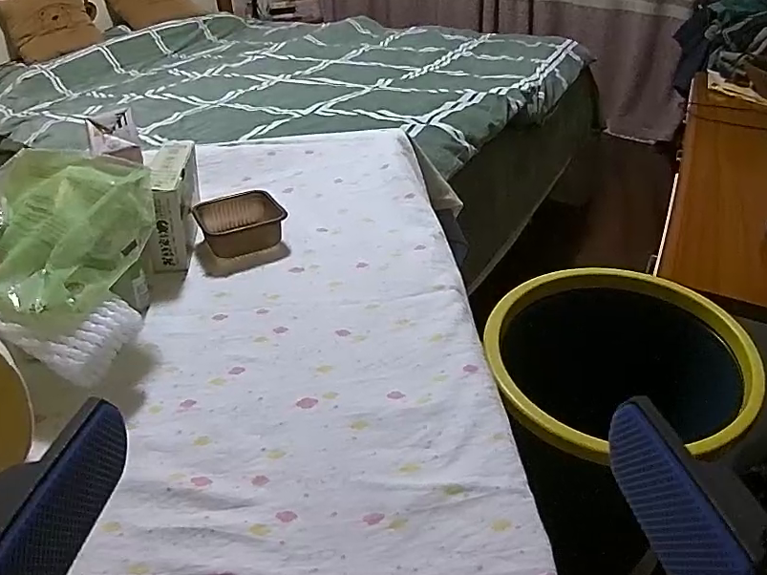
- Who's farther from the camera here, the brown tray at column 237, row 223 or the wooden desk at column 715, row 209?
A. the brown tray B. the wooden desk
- B. the wooden desk
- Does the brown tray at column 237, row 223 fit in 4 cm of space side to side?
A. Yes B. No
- B. No
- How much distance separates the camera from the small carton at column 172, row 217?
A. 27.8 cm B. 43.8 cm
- B. 43.8 cm
